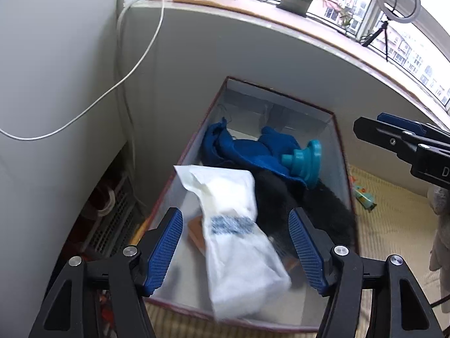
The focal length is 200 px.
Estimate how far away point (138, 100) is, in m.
0.368
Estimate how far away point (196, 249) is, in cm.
22.1
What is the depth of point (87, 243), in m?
0.366
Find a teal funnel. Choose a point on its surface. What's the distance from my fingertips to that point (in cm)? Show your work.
Where the fingertips would meet: at (235, 210), depth ≈ 13.1 cm
Teal funnel: at (302, 164), depth ≈ 23.0 cm
Forward = object depth - fingertip depth = 23.0 - 13.1 = 9.9 cm
Right of the fingertips ≈ 7.9 cm
Down from the fingertips ≈ -2.8 cm
Total distance = √(forward² + right² + down²) = √(9.9² + 7.9² + (-2.8)²) = 13.0 cm
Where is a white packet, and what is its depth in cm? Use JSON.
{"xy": [246, 272], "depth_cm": 12.3}
